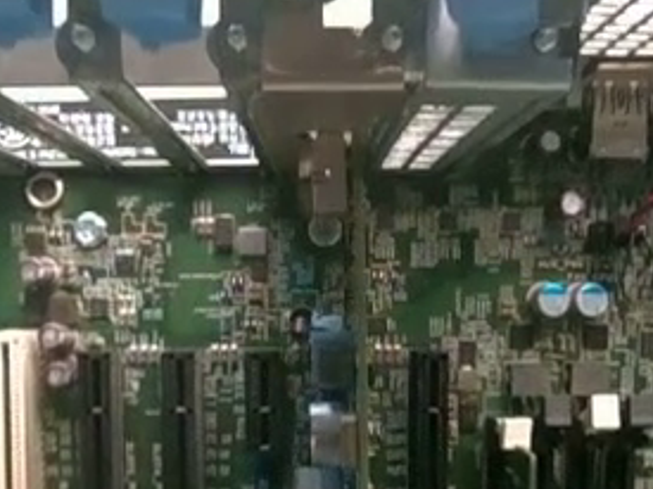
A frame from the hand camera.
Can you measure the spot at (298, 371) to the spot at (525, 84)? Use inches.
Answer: Straight line: 4.8 in.
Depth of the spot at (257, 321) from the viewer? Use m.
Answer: I'd say 0.234 m.
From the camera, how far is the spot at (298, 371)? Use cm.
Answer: Around 23.3 cm.
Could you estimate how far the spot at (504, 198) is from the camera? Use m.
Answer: It's 0.236 m away.
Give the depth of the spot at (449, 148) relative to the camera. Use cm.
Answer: Maybe 19.2 cm.
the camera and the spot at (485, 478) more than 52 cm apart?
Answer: Nope.
